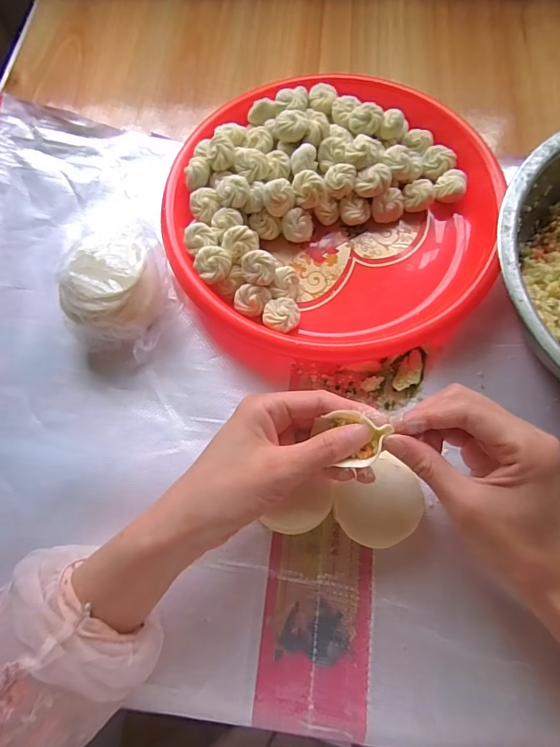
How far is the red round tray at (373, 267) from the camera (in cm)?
36.8
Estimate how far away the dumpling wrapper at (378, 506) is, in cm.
29.1
